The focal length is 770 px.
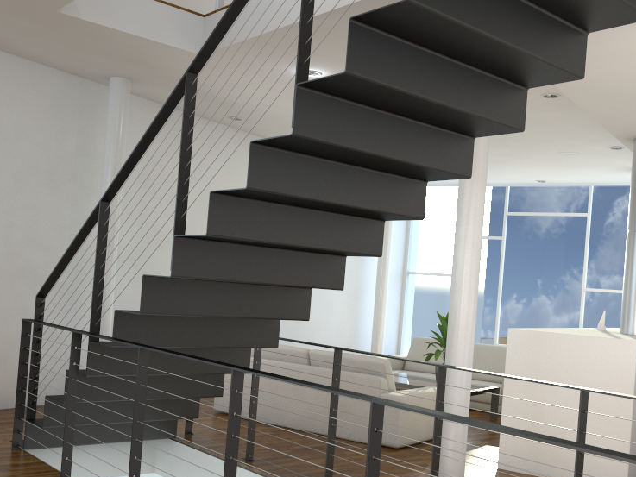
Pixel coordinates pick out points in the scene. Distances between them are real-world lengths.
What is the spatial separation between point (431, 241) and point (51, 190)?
540 cm

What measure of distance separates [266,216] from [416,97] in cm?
82

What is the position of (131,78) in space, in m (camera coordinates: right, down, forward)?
(-1.34, -1.15, 5.67)

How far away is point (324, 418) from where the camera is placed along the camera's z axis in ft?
16.8

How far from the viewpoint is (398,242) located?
979cm

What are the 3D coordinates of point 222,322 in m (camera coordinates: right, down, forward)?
(-0.47, 0.42, 3.80)

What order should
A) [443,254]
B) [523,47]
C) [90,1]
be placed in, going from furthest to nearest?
[443,254] > [90,1] > [523,47]

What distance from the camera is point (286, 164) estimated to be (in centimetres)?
284

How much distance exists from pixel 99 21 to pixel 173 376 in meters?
2.07

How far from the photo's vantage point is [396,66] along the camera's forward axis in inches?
98.5

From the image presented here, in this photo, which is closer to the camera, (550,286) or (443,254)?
(550,286)

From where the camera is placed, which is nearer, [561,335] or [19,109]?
[561,335]

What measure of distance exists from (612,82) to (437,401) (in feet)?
6.61

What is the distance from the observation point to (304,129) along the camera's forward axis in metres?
2.57

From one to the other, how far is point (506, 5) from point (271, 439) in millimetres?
3282

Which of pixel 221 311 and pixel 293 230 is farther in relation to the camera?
pixel 221 311

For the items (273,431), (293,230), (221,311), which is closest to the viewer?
(293,230)

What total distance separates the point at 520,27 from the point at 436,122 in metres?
0.52

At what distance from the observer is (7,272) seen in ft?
17.4

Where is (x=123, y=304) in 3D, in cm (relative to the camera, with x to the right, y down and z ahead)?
(-154, 53, 614)

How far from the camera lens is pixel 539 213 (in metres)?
8.99

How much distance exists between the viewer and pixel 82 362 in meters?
5.83

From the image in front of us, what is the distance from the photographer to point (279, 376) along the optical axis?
7.91 ft
